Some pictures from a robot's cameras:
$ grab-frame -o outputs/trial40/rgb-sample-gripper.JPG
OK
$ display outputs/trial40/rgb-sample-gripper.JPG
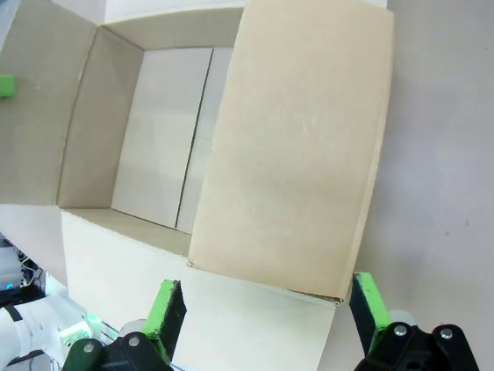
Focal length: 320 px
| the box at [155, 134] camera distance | 0.421 m |
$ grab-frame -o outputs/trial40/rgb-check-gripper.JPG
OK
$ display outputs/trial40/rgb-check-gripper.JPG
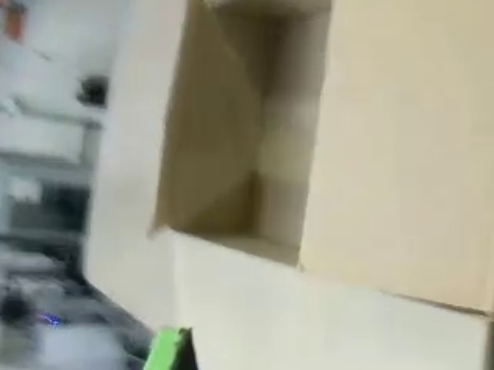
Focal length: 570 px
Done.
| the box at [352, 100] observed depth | 0.337 m |
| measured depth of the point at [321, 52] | 0.561 m |
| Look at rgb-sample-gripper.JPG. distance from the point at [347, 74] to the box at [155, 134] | 0.285 m |
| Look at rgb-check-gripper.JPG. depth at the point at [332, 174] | 0.341 m |
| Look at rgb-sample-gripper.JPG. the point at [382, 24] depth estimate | 0.214 m |
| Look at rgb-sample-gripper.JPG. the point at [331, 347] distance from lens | 0.322 m |
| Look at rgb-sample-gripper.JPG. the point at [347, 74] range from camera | 0.217 m |
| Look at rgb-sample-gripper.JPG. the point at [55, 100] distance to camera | 0.322 m |
